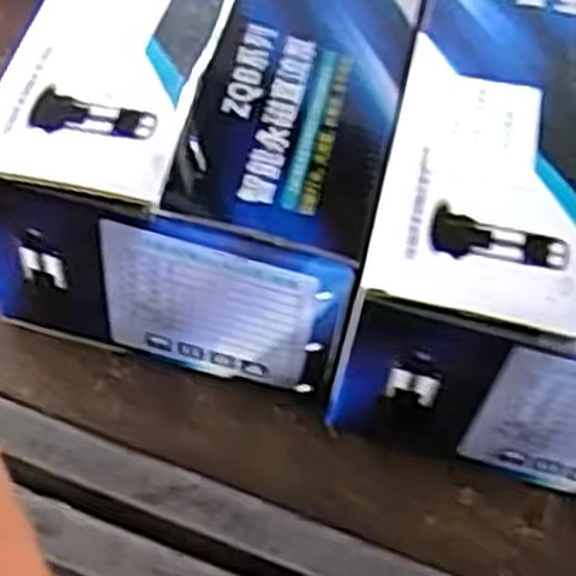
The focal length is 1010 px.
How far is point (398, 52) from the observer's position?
641 mm

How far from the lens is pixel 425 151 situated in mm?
589

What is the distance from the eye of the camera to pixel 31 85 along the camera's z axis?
0.59 m

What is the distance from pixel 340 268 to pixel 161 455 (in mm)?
198

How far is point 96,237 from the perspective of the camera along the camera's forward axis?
0.58m

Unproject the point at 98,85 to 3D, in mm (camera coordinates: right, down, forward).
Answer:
(-112, -120, 587)

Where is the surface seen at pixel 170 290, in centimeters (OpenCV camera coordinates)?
(-7.1, 0.1, 60.8)

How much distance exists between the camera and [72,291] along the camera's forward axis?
0.64 metres

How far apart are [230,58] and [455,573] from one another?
0.35m

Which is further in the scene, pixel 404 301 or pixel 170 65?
pixel 170 65

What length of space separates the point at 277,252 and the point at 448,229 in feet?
0.32

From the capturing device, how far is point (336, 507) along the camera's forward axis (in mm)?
658

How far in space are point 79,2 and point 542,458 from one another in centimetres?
40.6

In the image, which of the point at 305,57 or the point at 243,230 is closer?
the point at 243,230

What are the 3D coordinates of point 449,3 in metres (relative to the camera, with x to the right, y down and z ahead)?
(0.107, -0.188, 0.662)

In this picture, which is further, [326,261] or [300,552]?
[300,552]

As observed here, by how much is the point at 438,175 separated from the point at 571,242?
83mm

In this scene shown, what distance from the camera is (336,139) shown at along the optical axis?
0.59m

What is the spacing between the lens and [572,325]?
0.54 metres

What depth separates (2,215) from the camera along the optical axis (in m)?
0.58

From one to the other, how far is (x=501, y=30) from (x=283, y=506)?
338 mm
